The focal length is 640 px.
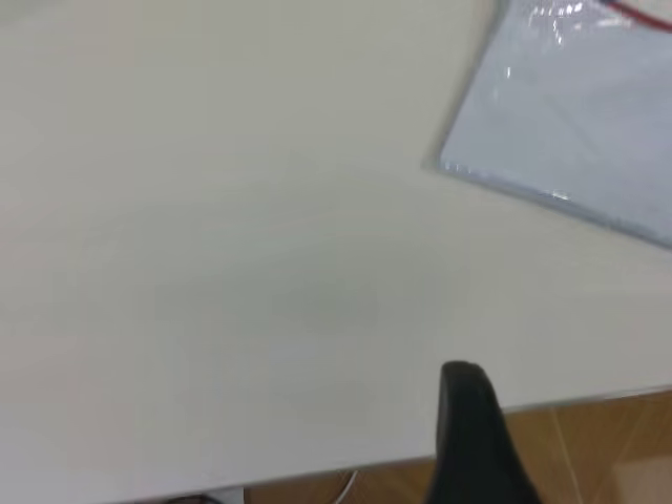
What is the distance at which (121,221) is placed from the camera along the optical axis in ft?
1.745

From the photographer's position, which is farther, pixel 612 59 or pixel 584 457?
pixel 584 457

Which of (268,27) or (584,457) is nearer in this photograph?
(268,27)

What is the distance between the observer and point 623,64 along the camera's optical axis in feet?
1.918

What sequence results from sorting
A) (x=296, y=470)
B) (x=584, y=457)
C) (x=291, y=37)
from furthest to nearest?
(x=584, y=457)
(x=291, y=37)
(x=296, y=470)

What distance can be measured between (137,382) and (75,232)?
5.53 inches

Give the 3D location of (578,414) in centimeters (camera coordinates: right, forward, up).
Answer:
(54.5, 150.7, -36.0)

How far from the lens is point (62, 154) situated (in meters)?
0.558

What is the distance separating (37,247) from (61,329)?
0.249ft

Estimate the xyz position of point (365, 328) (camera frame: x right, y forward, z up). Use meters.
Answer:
(0.018, 0.495, -0.053)

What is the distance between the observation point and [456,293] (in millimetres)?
507

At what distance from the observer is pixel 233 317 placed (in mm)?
498

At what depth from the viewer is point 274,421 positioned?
465mm

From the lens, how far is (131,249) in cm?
52.2

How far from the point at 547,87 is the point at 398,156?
5.90 inches

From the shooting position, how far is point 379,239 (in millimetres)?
525

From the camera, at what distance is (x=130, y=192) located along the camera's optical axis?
21.38 inches

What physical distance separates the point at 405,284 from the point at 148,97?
288 millimetres

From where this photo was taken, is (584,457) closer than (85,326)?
No

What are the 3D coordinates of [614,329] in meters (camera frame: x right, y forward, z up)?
(0.207, 0.495, -0.053)

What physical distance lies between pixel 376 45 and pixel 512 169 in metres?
0.177

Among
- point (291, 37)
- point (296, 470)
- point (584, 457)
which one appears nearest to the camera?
point (296, 470)

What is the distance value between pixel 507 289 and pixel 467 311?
3.8cm
